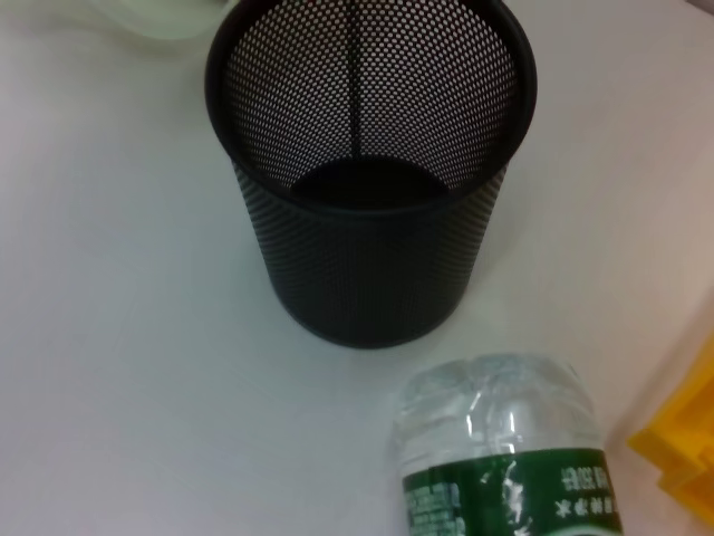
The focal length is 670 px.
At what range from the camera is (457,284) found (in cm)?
22.9

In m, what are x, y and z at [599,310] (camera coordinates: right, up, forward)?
(0.087, -0.015, 0.251)

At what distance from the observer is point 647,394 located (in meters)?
0.238

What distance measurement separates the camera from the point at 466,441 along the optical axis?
0.604 ft

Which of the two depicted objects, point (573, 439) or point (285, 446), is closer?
point (573, 439)

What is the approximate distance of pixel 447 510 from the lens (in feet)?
0.595

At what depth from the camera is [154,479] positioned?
0.743 feet

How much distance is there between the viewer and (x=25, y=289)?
0.836 ft

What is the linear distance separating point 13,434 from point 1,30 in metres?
0.186

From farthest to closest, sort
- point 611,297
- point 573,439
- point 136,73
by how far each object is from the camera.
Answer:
1. point 136,73
2. point 611,297
3. point 573,439

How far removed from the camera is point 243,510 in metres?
0.222

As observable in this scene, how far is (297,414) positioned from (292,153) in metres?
0.094

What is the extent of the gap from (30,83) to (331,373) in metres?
0.185

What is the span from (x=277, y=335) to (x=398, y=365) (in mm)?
46

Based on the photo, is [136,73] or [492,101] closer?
[492,101]

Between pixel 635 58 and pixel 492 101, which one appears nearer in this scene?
pixel 492 101

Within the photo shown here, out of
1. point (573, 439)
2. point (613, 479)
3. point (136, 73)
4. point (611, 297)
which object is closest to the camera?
point (573, 439)

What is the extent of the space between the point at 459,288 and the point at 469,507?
8.0cm

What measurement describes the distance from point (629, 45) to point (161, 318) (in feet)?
0.760

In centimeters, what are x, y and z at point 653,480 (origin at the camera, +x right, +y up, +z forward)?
(9.5, -7.0, 22.6)

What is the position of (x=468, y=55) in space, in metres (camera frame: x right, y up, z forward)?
(0.030, 0.062, 0.198)

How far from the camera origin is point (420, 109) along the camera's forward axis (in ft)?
0.772

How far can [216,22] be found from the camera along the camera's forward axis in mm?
308
